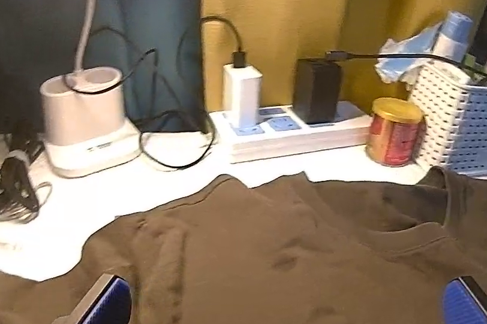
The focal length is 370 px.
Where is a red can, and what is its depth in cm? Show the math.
Location: (392, 132)
Endpoints: (390, 167), (400, 99)
Apparent size = √((400 − 390)² + (167 − 99)²) = 69 px
Physical size ≈ 7.8 cm
Depth = focal length × physical size / apparent size = 370 × 7.8 / 69 = 41.8 cm
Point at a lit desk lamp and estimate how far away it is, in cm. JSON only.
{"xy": [86, 125], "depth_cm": 34.1}
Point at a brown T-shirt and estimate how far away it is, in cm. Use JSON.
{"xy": [292, 317], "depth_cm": 22.8}
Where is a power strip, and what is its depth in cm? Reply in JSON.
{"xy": [292, 132], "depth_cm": 39.0}
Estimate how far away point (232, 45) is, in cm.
37.0
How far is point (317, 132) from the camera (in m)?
0.40
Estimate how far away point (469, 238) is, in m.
0.31
